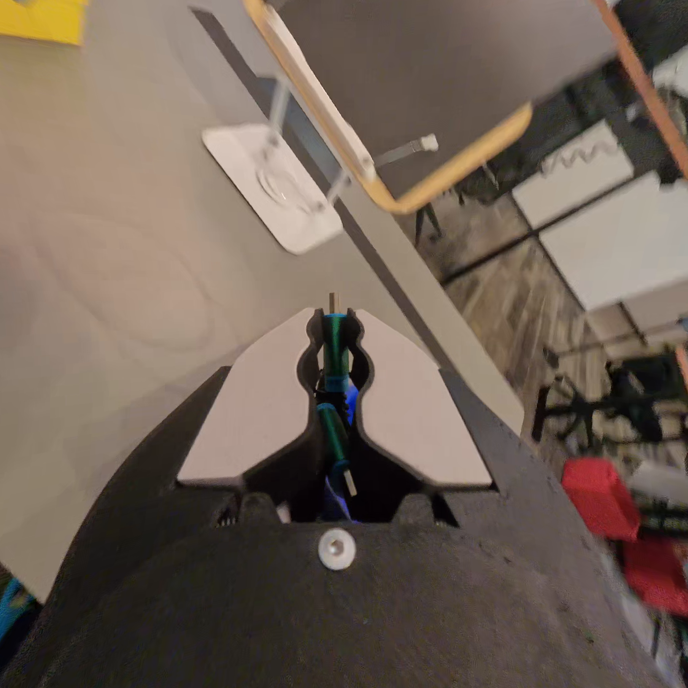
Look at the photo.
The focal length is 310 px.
Input: how far the spot at column 448, row 625 from the spot at column 668, row 13
Answer in metres. Format: JSON
Output: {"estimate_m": 1.951}
Input: how far the spot at column 632, row 146 from the spot at column 33, row 197
Answer in metres. Format: JSON
Output: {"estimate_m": 1.829}
Input: how far the spot at column 78, row 326 from the spot at column 543, row 186
Answer in metres. Format: JSON
Output: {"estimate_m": 4.643}
Input: Let me know the depth of the spot at column 33, row 197. Answer in metres. Format: JSON
Output: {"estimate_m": 0.295}
